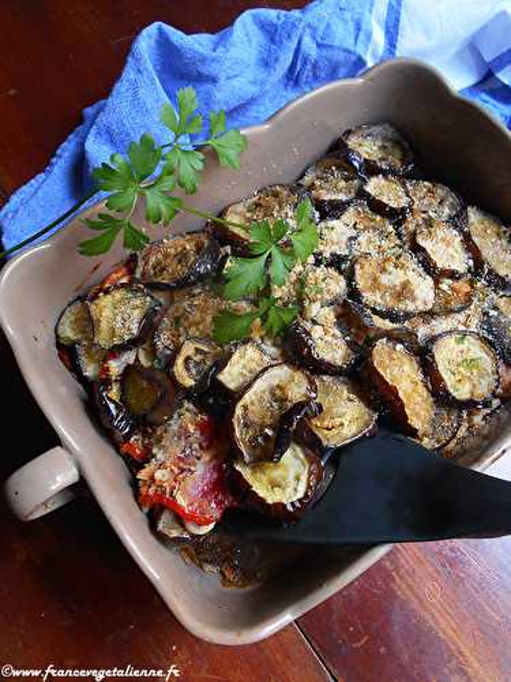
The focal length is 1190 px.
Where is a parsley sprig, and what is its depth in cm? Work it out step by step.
Location: (266, 274)
Opposite edges: (222, 344), (307, 199)
Apparent size = √((307 − 222)² + (344 − 199)²) = 168 px
Real size ≈ 8.0 cm
Distance = focal length × real size / apparent size = 1190 × 8.0 / 168 = 56.7 cm
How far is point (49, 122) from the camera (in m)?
0.677
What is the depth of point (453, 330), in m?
0.596
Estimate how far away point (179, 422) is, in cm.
57.1
